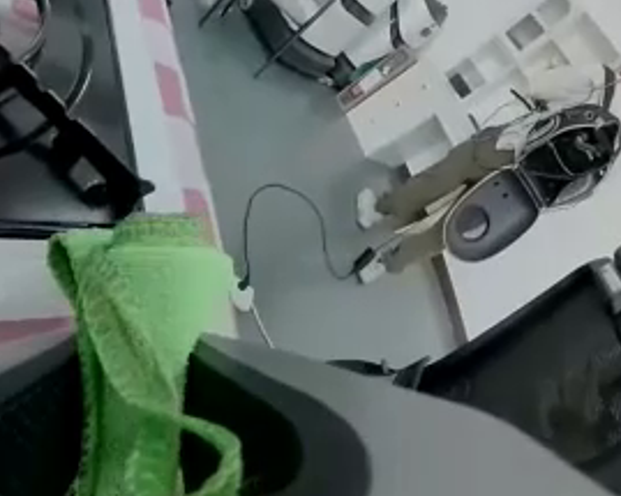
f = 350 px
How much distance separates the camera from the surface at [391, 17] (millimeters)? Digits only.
2381
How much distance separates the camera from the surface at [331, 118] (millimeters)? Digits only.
2498
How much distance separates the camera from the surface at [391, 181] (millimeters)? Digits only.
2932
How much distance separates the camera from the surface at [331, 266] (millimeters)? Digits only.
1878
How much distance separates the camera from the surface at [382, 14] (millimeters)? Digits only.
2306
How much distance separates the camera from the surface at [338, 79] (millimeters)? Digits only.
2692
